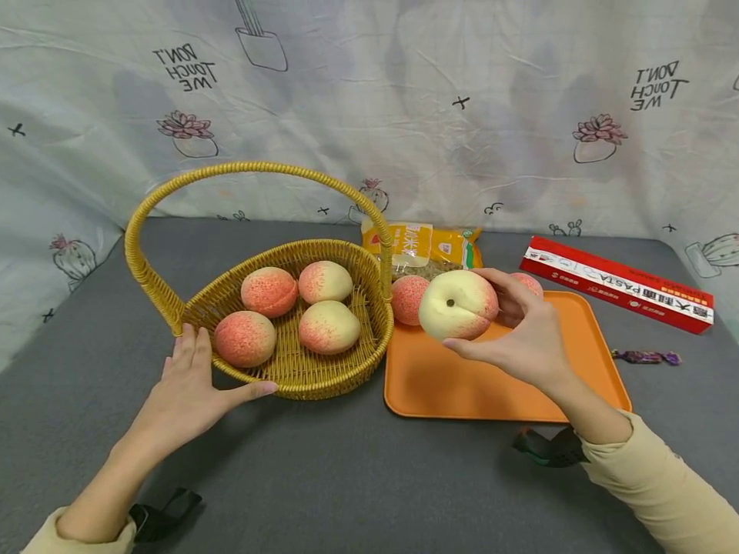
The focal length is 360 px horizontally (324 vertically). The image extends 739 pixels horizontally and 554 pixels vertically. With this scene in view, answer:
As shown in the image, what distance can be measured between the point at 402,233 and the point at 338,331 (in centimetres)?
23.8

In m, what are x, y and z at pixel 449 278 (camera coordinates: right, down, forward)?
(0.072, 0.002, 0.320)

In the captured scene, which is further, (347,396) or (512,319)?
(347,396)

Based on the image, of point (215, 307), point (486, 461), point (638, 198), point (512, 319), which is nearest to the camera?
point (512, 319)

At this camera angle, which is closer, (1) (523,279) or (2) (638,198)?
(1) (523,279)

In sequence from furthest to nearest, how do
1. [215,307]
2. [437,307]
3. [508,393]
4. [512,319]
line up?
[215,307] → [508,393] → [512,319] → [437,307]

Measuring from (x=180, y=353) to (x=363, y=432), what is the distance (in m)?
0.23

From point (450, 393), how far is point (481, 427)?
55 millimetres

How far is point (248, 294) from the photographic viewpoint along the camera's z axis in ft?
1.59

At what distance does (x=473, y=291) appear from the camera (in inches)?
12.00

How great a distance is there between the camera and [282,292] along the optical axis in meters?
0.49

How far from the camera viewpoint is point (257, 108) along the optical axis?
0.54 m

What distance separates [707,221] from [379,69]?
55.7 centimetres

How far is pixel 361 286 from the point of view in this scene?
0.56 meters

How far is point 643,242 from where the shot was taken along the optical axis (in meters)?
0.64

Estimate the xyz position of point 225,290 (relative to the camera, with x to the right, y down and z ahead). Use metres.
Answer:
(-0.196, 0.021, 0.506)

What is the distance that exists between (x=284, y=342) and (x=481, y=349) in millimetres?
303

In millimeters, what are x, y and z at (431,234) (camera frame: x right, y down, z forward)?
(106, -80, 607)

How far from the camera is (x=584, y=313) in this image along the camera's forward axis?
516mm

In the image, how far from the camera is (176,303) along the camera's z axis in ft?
1.41

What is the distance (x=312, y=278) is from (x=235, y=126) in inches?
11.55

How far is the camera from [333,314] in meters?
0.45

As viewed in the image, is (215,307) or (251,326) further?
(215,307)
